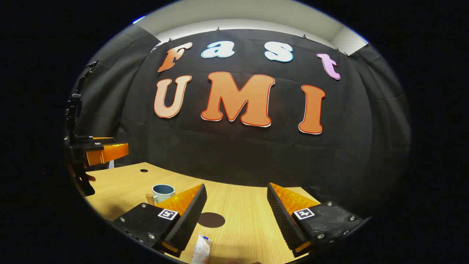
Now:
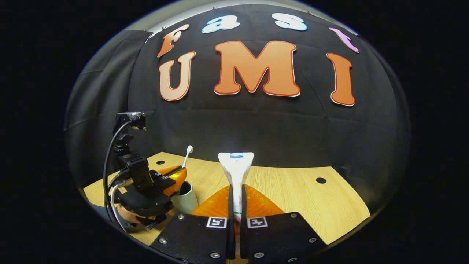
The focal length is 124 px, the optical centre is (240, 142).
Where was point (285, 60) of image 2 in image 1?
[263, 94]
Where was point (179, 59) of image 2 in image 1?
[176, 80]
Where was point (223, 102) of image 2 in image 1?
[207, 127]
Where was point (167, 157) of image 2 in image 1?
[150, 168]
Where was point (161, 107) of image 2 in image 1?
[152, 121]
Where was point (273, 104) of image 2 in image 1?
[248, 131]
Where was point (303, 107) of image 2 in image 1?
[273, 136]
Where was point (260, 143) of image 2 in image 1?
[235, 165]
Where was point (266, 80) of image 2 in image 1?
[244, 111]
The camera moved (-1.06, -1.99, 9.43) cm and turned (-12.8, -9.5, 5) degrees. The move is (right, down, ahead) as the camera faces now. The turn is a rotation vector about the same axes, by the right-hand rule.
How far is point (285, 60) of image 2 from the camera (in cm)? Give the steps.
Same point in image 1: (263, 94)
Lens distortion: too large to triangulate
Estimated depth ≈ 33.9 cm
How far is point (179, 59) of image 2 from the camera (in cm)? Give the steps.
Same point in image 1: (176, 80)
Lens distortion: too large to triangulate
Estimated depth ≈ 44.4 cm
